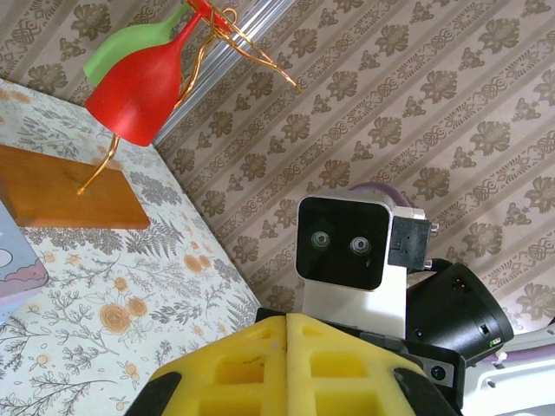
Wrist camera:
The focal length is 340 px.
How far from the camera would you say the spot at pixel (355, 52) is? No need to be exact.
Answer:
Close to 29in.
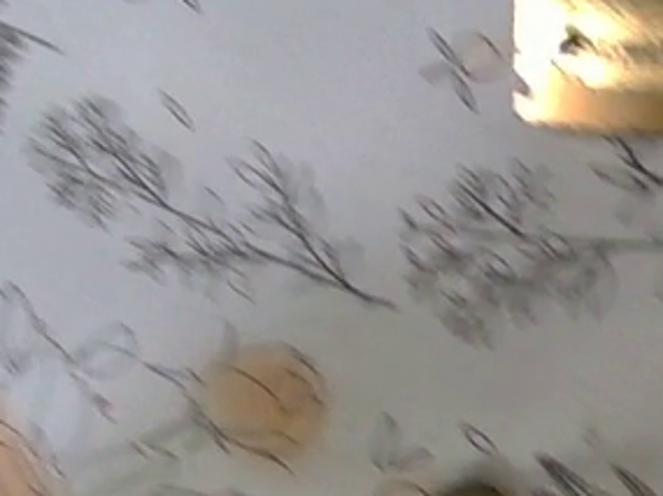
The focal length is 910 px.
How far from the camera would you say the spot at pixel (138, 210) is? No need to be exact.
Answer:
Close to 5in.
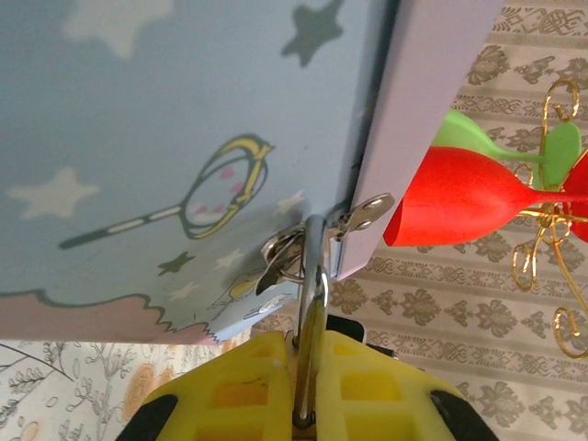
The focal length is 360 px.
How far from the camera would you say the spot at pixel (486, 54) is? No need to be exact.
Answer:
Close to 19in.
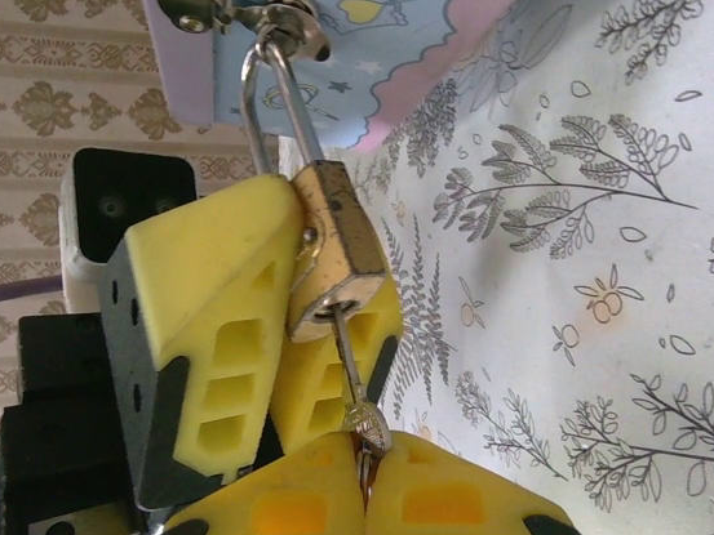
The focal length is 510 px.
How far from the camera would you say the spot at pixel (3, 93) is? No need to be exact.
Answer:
Close to 25in.
